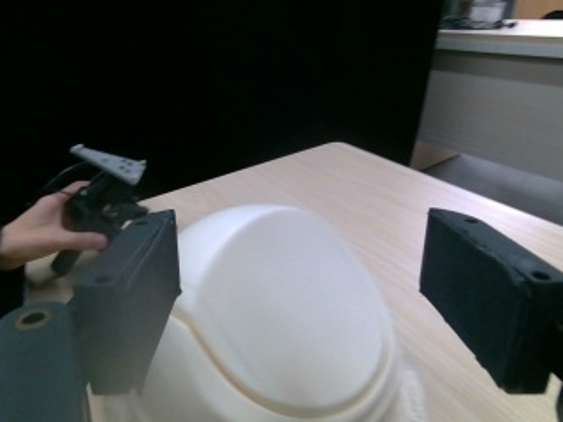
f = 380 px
<question>ok so the spot at (507, 164) and the bench at pixel (352, 189), which one is further away from the camera in this shot</question>
<answer>spot at (507, 164)</answer>
<question>What is the direct line distance between the spot at (23, 240) and the bench at pixel (352, 189) in centimeters?</question>
<answer>45.7</answer>
<question>Is the camera closer to the spot at (384, 83) than to the spot at (475, 322)?</question>
<answer>No</answer>
<question>Depth-wise, which is further back, the spot at (23, 240) or the spot at (394, 141)?</question>
<answer>spot at (394, 141)</answer>
